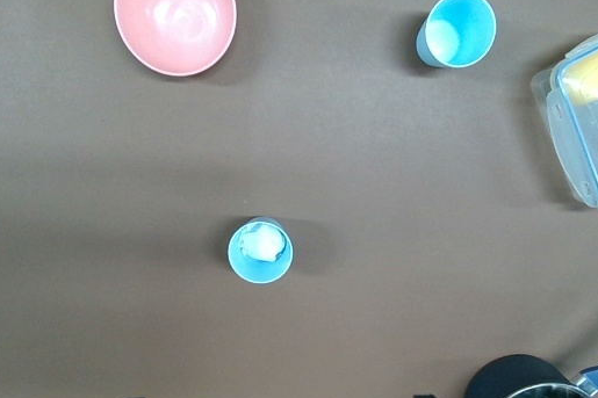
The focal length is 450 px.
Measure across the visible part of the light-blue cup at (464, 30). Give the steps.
Real size ≈ 8.1 cm
Edges: (419, 30), (495, 30)
Size in pixels = 495 − 419 = 76 px
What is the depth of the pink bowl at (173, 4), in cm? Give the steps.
Real size ≈ 13.3 cm
Edges: (115, 17), (236, 17)
Size in pixels = 236 − 115 = 121 px
Distance from the camera = focal length × real size ÷ size in pixels = 450 × 13.3 ÷ 121 = 49.5 cm
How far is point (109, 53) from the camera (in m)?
0.55
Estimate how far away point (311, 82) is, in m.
0.57
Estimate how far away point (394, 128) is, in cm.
58.2
